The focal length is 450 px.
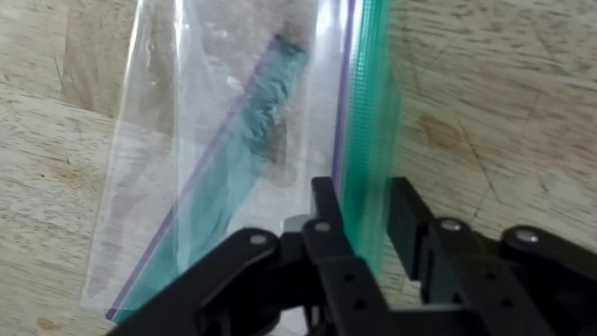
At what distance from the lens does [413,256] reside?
140mm

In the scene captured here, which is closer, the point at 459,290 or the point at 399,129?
the point at 459,290

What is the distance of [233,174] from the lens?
0.650ft

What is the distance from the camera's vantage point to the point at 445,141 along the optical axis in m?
0.178

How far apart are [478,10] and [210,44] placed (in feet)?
0.339

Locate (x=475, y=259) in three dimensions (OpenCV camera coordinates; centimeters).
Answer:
(4.1, 2.1, 10.6)

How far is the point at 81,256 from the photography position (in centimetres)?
22.5

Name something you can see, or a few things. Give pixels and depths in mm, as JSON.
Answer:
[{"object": "wooden tabletop", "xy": [9, 178], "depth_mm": 220}]

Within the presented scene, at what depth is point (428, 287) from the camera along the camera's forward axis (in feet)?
0.431

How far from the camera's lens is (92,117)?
0.663 feet

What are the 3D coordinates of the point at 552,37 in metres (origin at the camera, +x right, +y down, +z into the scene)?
(0.090, -0.046, 0.161)

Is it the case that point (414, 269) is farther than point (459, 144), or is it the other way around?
point (459, 144)

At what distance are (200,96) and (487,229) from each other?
0.131 metres

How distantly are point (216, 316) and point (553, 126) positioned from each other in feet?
0.466

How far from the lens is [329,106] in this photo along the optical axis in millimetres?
175

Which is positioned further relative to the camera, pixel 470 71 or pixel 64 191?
pixel 64 191

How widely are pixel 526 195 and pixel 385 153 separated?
0.057 metres

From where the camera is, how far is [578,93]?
0.541 ft
